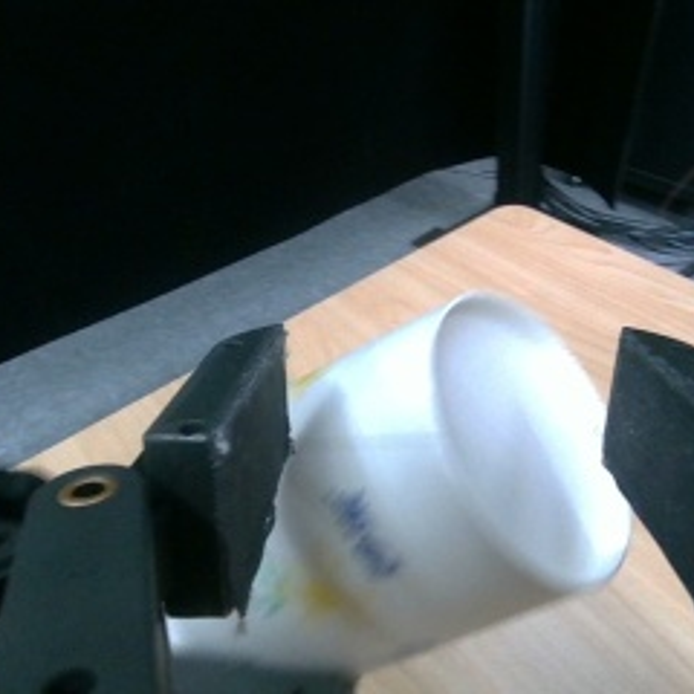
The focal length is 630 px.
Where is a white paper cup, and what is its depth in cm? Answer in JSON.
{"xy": [452, 513], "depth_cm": 10.8}
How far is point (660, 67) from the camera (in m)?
1.327
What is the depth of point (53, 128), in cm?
102.1
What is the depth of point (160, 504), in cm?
7.0
